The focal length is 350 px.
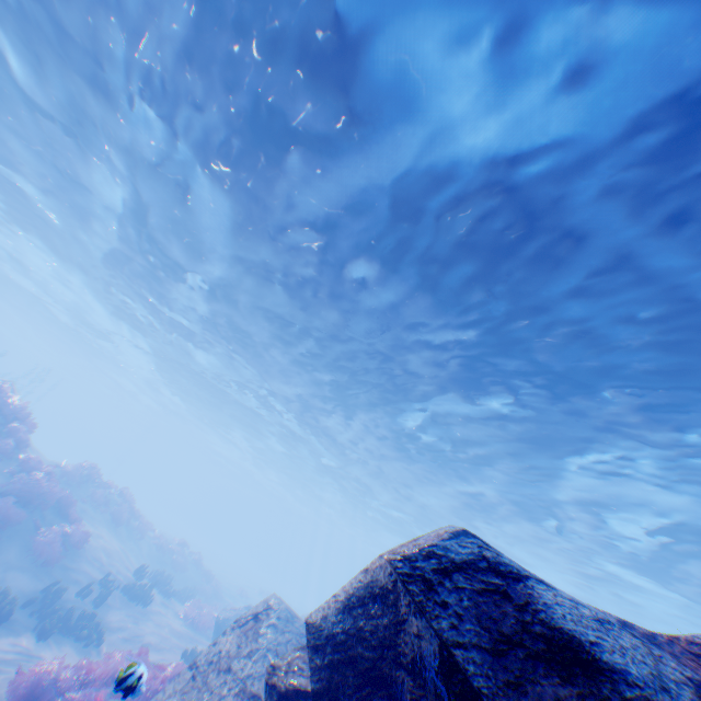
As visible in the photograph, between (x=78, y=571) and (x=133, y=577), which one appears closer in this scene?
(x=78, y=571)

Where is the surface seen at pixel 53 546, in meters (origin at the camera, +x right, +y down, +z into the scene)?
(-11.60, 7.63, 13.67)

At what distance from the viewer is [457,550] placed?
101 inches

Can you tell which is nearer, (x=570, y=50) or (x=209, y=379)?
(x=570, y=50)

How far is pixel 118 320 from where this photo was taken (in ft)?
96.7

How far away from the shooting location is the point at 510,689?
1.92m

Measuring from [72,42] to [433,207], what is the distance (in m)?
11.6

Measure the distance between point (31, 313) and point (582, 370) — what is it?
2313 inches

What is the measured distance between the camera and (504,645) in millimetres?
2080

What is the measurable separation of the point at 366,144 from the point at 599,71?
4699mm

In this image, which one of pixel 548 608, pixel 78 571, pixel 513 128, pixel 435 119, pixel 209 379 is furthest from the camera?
pixel 209 379

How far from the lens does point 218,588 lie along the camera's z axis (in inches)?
1081

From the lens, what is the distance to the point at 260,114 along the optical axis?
9312 millimetres

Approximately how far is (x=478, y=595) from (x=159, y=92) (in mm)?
13689

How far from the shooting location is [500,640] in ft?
6.89

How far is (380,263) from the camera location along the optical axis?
11.4m

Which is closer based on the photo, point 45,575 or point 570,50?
point 570,50

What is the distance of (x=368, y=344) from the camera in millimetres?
15305

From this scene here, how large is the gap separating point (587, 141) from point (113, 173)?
1634 cm

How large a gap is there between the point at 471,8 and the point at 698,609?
32110 millimetres

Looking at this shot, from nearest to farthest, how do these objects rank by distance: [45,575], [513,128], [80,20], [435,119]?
1. [513,128]
2. [435,119]
3. [80,20]
4. [45,575]

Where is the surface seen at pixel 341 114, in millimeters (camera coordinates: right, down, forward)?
(-222, -5630, 8359)

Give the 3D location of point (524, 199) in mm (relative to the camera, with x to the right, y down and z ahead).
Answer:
(3951, -3427, 7977)
